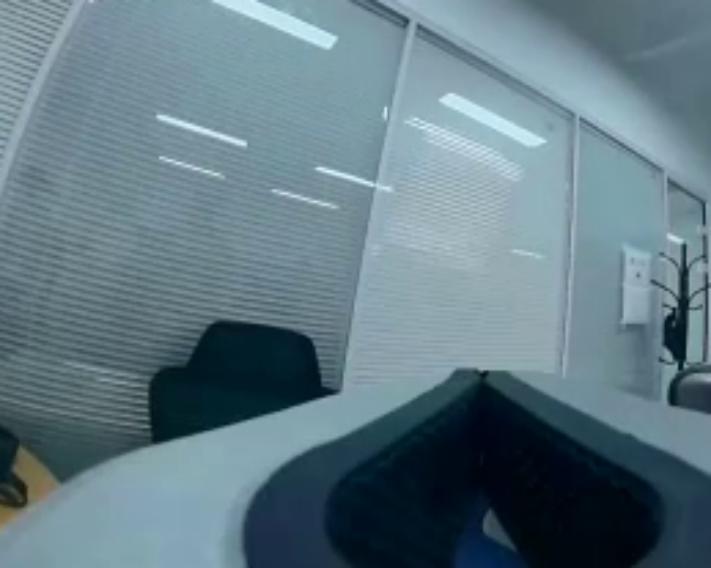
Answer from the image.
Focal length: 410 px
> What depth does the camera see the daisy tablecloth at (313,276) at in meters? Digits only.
No daisy tablecloth in view
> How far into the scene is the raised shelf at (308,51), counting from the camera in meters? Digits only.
Raised shelf not found
> I need the actual distance from the point at (190,305) to the point at (311,157), not the on-screen one. I need it in meters. Digits only.
0.58
> Is the point at (314,130) nearer than 0.71m to the camera or not? Reply YES or NO.
NO
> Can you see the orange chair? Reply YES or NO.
NO
> Give an estimate of the distance between the point at (382,207) and the chair at (231,380). I need it in meters. Digits only.
0.72
